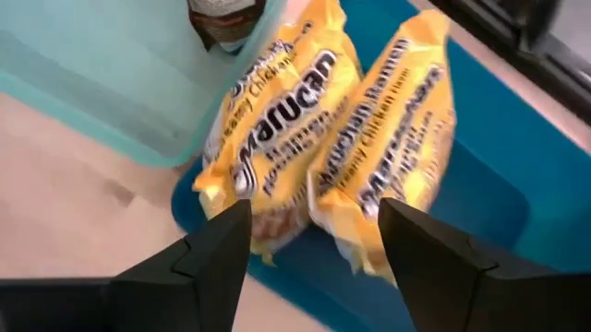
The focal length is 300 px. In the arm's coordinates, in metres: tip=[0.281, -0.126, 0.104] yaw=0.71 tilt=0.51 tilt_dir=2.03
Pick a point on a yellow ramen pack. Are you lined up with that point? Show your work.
Yellow ramen pack: pixel (286, 100)
Going straight down, the gripper lands at: (306, 212)
Gap right in the image ≈ -0.012 m
Gap up in the image ≈ 0.049 m
Image right, in the arm's axes = (cos(yaw), sin(yaw)) = (cos(0.71), sin(0.71)) = (0.758, 0.652)
Image up, in the arm's axes = (-sin(yaw), cos(yaw)) = (-0.652, 0.758)
Move = gap right × image right + gap up × image up = -0.012 × (0.758, 0.652) + 0.049 × (-0.652, 0.758) = (-0.041, 0.029) m
Goal = tip + move = (0.281, -0.126) + (-0.041, 0.029) = (0.240, -0.097) m
Distance to move = √((-0.041)² + 0.029²) = 0.050 m
Lined up (within 0.02 m)? 0.050 ≥ 0.02, so no
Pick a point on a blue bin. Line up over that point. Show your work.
Blue bin: pixel (513, 197)
Going straight down, the gripper lands at: (306, 212)
Gap right in the image ≈ 0.204 m
Gap up in the image ≈ 0.010 m
Image right, in the arm's axes = (cos(yaw), sin(yaw)) = (cos(0.71), sin(0.71)) = (0.758, 0.652)
Image up, in the arm's axes = (-sin(yaw), cos(yaw)) = (-0.652, 0.758)
Move = gap right × image right + gap up × image up = 0.204 × (0.758, 0.652) + 0.010 × (-0.652, 0.758) = (0.148, 0.141) m
Goal = tip + move = (0.281, -0.126) + (0.148, 0.141) = (0.429, 0.015) m
Distance to move = √(0.148² + 0.141²) = 0.204 m
Lined up before moving (within 0.02 m)? 0.204 ≥ 0.02, so no
